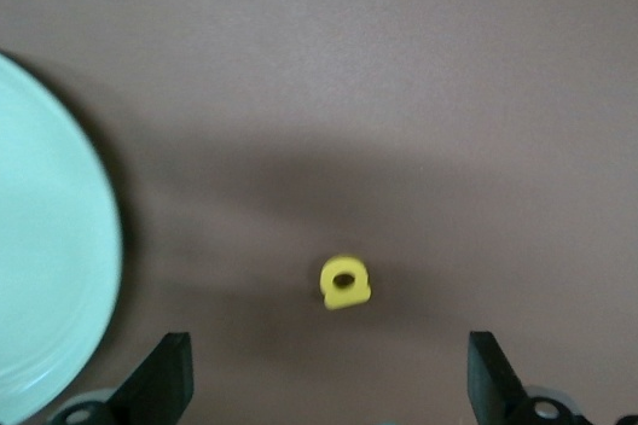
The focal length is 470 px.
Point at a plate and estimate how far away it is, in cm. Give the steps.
Pixel: (46, 256)
Opposite edges: (45, 89), (45, 403)
Size in the image = 403 - 89 = 314 px
True size ~ 15.0 cm
Distance from the camera = focal length * true size / size in the image = 470 * 15.0 / 314 = 22.5 cm
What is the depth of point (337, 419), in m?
0.27
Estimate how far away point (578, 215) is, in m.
0.26
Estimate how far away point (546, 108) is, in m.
0.25
